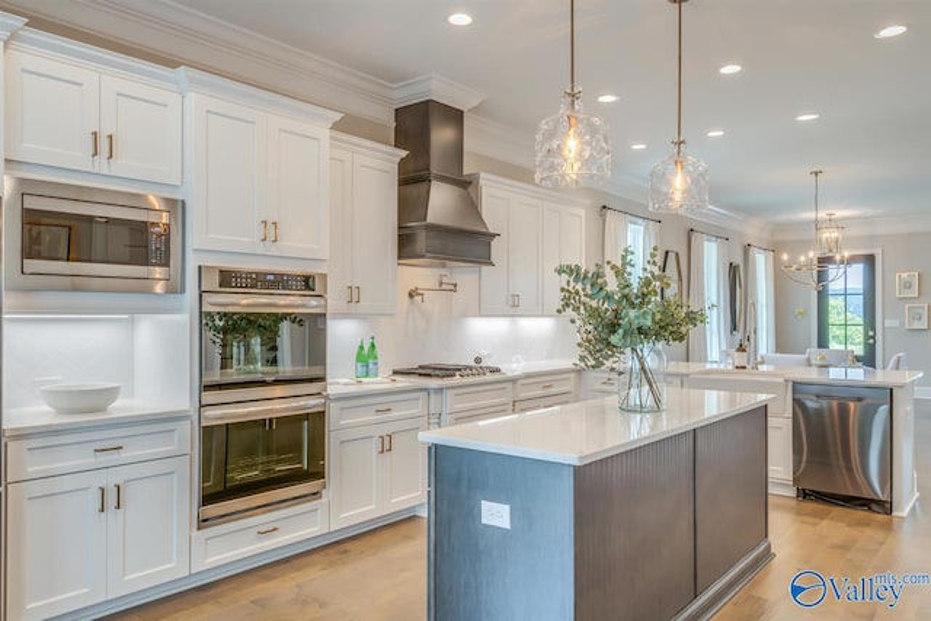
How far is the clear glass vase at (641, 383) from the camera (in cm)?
302.9
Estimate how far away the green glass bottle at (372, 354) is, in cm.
459.0
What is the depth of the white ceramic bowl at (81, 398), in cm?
296.5
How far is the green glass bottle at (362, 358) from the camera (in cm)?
455.5
